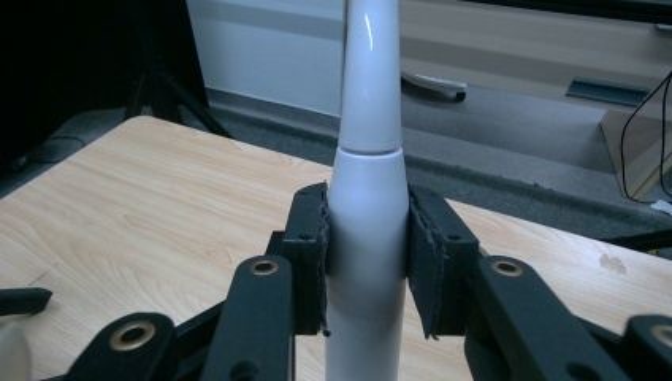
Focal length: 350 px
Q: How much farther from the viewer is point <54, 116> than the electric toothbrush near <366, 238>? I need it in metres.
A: 1.26 m
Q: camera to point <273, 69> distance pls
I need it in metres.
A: 1.48 m
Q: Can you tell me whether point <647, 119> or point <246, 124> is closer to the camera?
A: Point <647, 119>
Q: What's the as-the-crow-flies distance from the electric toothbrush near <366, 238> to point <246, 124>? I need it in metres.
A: 1.61 m
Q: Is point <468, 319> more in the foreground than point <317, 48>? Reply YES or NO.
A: YES
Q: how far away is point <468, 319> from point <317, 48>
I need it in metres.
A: 1.40 m
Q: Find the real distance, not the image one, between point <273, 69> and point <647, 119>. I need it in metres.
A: 1.42 m
